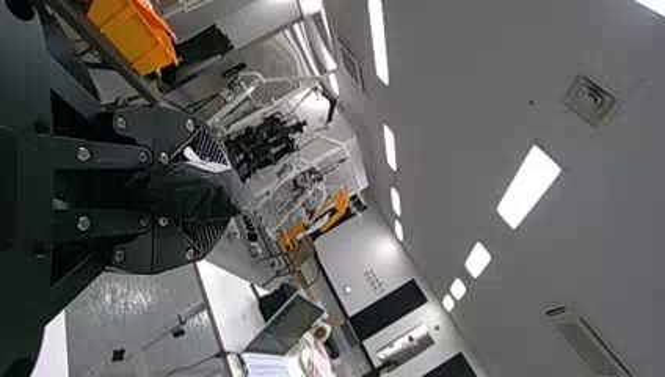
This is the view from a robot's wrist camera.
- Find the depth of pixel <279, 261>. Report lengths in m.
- It's 5.392 meters away.
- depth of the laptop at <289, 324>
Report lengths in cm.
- About 110.8 centimeters from the camera.
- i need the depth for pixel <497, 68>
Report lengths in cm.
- Pixel <497, 68> sits about 254.4 centimeters away.
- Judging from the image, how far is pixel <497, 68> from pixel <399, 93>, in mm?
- Close to 2043 millimeters.
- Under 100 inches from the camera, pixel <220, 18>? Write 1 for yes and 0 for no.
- 0
